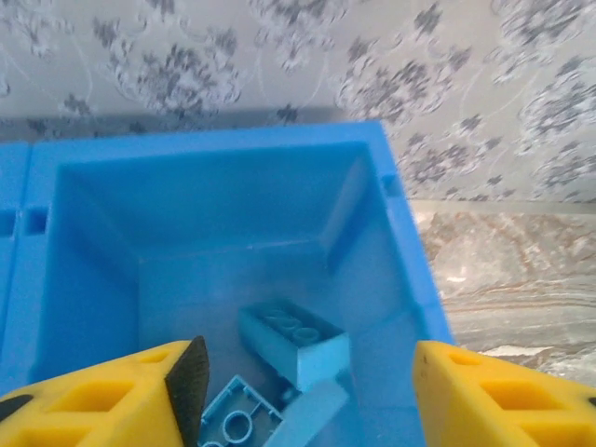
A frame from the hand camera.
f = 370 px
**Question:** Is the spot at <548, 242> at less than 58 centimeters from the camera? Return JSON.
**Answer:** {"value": true}

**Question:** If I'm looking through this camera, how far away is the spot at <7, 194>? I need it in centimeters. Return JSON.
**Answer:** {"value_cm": 13.6}

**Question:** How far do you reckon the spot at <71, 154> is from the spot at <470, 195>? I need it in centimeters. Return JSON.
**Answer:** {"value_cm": 28.8}

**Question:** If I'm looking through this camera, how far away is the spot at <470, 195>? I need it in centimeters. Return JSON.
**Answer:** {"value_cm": 31.0}

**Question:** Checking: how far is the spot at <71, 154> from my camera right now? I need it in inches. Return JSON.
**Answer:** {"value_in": 5.8}

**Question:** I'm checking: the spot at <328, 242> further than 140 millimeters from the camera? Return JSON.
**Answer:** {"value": true}

